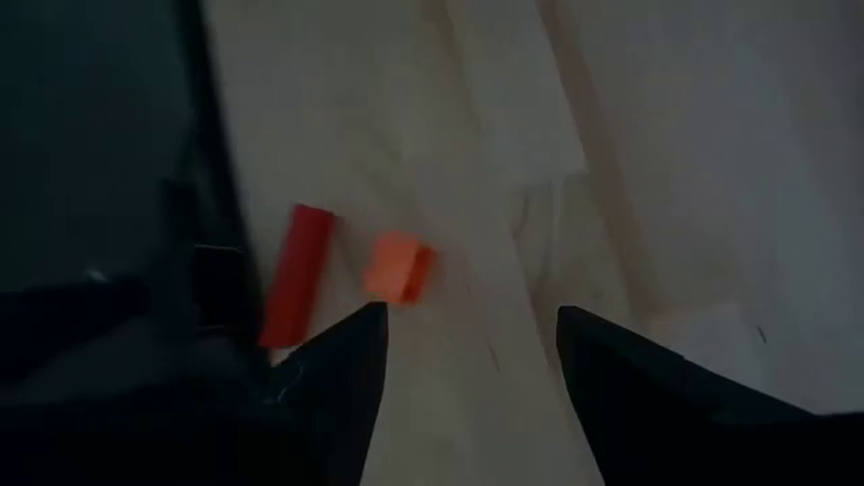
Question: Robot self-check: advance 0.2 m in gripper direction; still short of the long red plastic bar located at (296, 274)? Yes or no?
Answer: No

Question: If the hand keeps moving straight where it points, how far until the fingertips are level with the small orange plastic brick located at (398, 265), in m? Number only.
Answer: 0.092

Question: Does the direction the gripper faces take it within 0.022 m of the small orange plastic brick located at (398, 265)? Yes or no?
Answer: No

Question: Left/right offset of the long red plastic bar located at (296, 274) with respect to the end effector, in m? Number only. Count right as positive.
Answer: -0.082

